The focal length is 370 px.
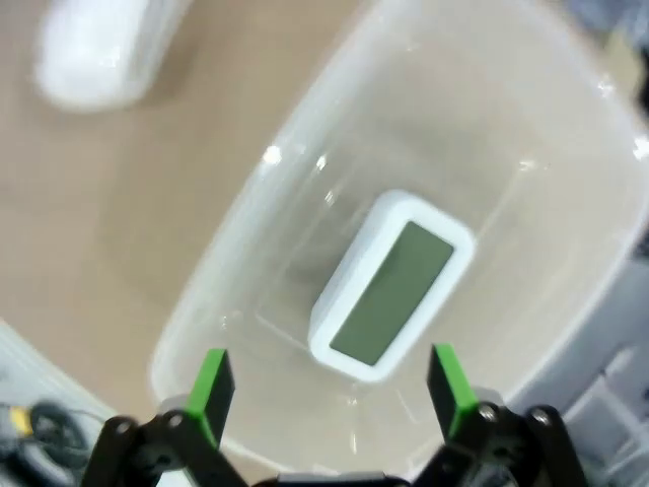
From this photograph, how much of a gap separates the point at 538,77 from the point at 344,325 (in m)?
0.254

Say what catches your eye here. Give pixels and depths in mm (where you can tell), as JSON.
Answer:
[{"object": "bare white clock", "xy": [391, 284], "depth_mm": 249}, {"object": "clear plastic tub", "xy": [254, 223]}]

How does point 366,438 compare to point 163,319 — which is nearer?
point 366,438

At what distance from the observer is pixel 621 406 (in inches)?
57.01

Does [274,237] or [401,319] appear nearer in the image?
[401,319]

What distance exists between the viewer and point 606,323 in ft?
4.420

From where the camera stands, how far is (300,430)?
1.151ft

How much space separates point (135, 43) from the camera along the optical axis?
174mm

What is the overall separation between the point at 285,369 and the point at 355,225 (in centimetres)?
14.7

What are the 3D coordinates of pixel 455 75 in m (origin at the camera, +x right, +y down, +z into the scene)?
(0.099, -0.133, 0.247)

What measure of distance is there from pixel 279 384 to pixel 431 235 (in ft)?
0.657

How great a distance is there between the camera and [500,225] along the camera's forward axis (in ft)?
0.930

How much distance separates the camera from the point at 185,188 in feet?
0.903

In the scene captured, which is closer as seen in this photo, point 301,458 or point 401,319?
point 401,319

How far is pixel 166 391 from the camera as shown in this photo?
0.715 feet

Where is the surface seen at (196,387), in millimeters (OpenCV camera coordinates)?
(-42, 44, 109)

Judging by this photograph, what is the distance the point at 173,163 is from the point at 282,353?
7.40 inches

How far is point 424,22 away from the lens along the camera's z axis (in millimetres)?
235
